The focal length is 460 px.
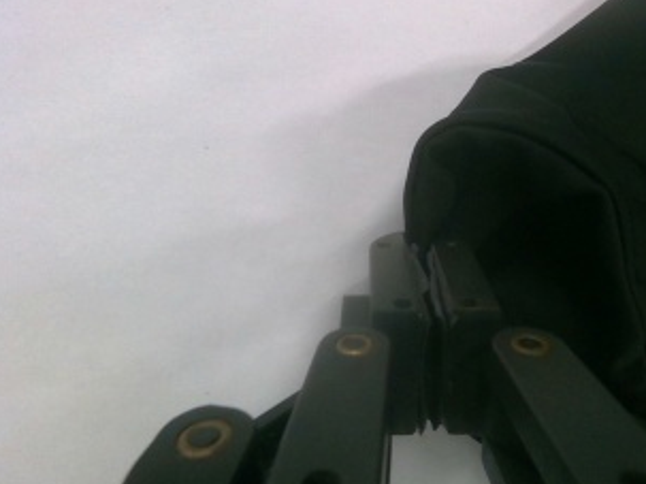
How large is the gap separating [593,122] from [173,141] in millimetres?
137

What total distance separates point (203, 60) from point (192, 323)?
0.073 metres

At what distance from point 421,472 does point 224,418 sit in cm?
7.8

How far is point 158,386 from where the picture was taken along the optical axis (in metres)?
0.114

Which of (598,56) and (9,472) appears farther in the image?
(598,56)

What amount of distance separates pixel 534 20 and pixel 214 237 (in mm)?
134

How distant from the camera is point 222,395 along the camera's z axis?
0.380ft

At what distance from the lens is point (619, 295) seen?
0.396 ft

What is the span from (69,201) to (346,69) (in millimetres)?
84

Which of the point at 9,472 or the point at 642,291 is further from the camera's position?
the point at 642,291

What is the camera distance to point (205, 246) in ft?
0.404

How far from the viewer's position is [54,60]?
127 mm

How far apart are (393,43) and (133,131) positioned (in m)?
0.082

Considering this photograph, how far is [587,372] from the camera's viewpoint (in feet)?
0.201

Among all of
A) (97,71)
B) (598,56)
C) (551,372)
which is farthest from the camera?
(598,56)

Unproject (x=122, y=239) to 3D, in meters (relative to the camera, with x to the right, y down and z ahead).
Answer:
(-0.049, -0.001, 0.120)

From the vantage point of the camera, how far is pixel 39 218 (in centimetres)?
11.8

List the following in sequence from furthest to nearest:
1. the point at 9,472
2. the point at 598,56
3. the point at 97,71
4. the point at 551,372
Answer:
the point at 598,56 > the point at 97,71 > the point at 9,472 > the point at 551,372

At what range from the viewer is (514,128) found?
12.1 cm

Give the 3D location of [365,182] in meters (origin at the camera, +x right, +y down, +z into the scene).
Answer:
(0.013, -0.017, 0.134)

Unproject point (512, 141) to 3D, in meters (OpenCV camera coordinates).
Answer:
(0.052, -0.027, 0.121)

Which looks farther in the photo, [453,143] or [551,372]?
[453,143]

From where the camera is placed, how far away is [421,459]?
11.9 cm
